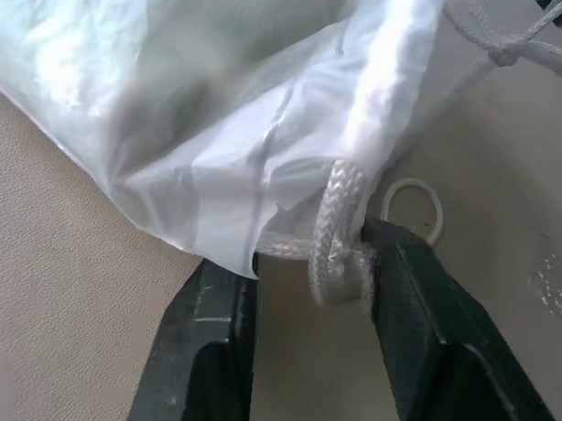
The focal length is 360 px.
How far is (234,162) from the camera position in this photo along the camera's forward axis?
6.8 cm

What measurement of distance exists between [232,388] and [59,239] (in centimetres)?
5.7

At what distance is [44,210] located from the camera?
0.09 m

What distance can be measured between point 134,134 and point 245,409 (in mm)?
62

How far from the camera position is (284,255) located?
3.03 inches

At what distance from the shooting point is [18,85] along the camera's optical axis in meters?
0.09

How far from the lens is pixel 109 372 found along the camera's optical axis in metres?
0.08

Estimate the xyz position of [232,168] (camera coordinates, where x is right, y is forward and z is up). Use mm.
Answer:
(-9, 68, 8)

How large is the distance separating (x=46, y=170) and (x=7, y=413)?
55 mm

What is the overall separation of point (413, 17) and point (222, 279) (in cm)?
7.1

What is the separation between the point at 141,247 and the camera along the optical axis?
0.09m

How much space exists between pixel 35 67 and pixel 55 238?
40 mm

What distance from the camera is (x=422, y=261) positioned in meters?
0.07

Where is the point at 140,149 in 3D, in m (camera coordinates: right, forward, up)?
(-0.031, 0.081, 0.014)

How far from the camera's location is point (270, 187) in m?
0.07

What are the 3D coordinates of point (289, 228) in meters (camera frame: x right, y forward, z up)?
(0.002, 0.074, -0.004)

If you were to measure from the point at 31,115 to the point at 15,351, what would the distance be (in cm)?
5.5

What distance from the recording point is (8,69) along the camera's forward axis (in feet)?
0.27
